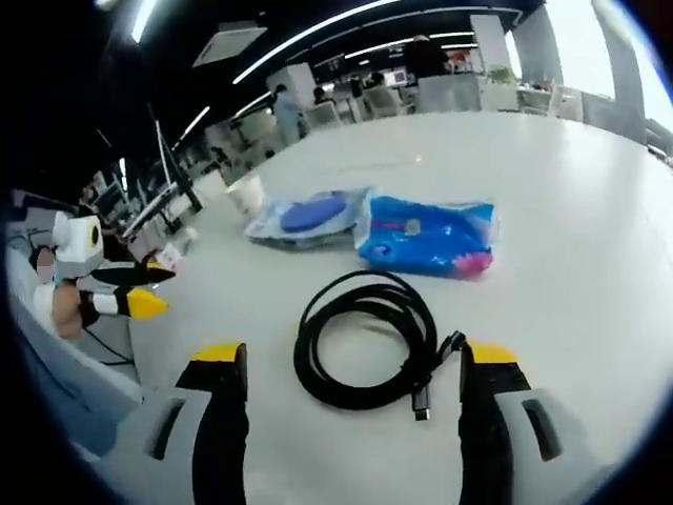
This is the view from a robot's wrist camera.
Q: The point at [447, 358] is how far from the point at [443, 266] in metres? Number only.
A: 0.080
Q: The point at [219, 293] to the point at [384, 300], how far in metres? Number only.
A: 0.229
Q: Tell me which of the point at [384, 300] and the point at [344, 423] sits nearer to the lens.
A: point at [344, 423]
Q: Work out how far the point at [203, 155] is from the camera's viewpoint. (Unit: metres) Number only.
A: 4.047
Q: Need to know how much deeper the point at [443, 266] is than the point at [447, 358]. (Unit: metres) Number only.
A: 0.052
Q: Does the point at [219, 293] appear deeper in the image than the point at [211, 365]? Reply YES or NO.
A: YES
Q: Work out how far the point at [344, 423] is from the point at [211, 365]. (Unit: metres) Number only.
A: 0.097
